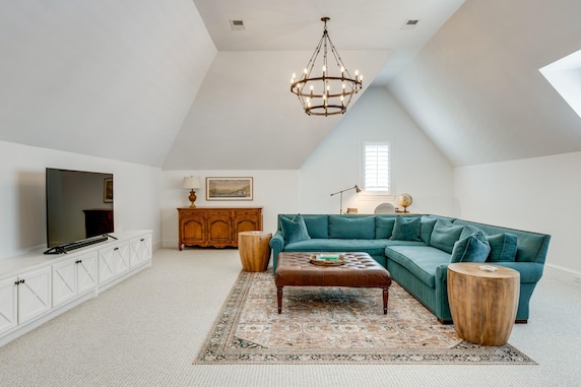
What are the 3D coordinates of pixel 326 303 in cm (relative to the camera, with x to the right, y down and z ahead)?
(41, 124, 432)

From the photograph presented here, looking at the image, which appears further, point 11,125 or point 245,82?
point 245,82

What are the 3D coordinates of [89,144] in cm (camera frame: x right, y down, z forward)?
(-272, -66, 504)

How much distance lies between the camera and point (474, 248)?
12.3ft

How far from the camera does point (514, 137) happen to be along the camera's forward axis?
19.7 ft

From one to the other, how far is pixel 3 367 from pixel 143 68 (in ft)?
11.3

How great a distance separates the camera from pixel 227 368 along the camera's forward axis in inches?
109

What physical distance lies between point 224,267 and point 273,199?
2585 mm

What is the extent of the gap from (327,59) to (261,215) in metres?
3.46

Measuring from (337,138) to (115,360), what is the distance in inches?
264

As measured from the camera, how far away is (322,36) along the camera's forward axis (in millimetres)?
5355

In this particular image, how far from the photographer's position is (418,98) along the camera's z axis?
752 centimetres

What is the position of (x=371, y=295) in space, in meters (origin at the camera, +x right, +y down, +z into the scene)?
(0.98, 1.23, 4.64)

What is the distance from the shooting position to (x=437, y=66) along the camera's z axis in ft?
20.1

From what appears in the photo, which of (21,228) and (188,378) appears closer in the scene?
(188,378)

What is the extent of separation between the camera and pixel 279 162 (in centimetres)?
819

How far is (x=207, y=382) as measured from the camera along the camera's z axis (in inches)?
101

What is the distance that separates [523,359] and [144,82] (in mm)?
4996

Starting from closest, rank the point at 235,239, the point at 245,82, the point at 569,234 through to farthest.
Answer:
the point at 569,234, the point at 245,82, the point at 235,239

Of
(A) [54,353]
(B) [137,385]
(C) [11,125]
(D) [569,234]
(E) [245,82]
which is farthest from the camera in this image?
(E) [245,82]

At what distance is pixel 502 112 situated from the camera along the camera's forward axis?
5747mm

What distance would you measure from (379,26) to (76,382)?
512 centimetres
